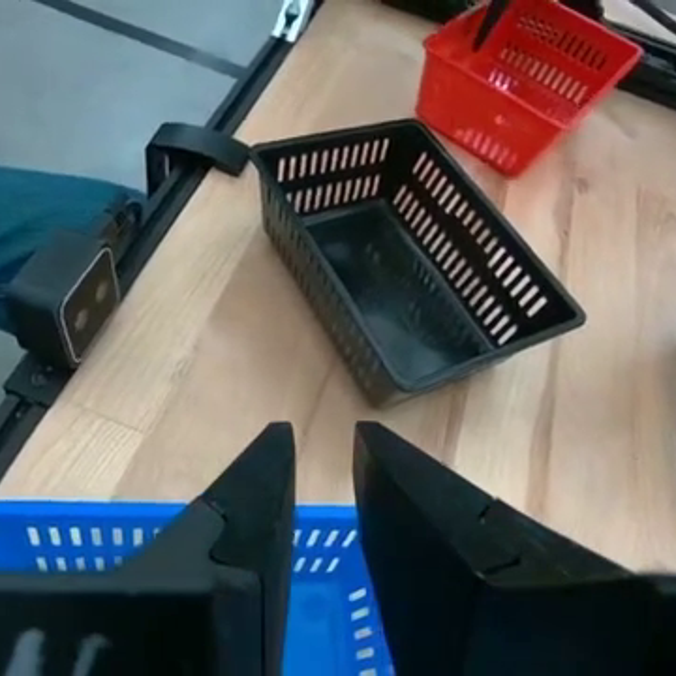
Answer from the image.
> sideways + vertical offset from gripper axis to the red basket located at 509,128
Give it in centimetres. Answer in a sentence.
To center the red basket located at 509,128 on the tool axis, the gripper moves 15 centimetres right and 5 centimetres up.
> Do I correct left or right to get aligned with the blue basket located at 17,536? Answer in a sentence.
To line up with the blue basket located at 17,536, the gripper must shift left.
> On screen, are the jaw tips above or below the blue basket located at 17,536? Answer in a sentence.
In the picture, the jaw tips are above the blue basket located at 17,536.
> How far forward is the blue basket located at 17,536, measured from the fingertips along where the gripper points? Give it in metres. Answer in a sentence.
Along the gripper's pointing direction, the blue basket located at 17,536 lies ahead of the fingertips by 0.07 metres.
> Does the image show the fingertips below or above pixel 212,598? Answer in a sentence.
The fingertips appear above pixel 212,598 in the image.
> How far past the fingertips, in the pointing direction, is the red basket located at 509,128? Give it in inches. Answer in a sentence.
The forward distance from the fingertips along the tool axis to the red basket located at 509,128 is 13 inches.
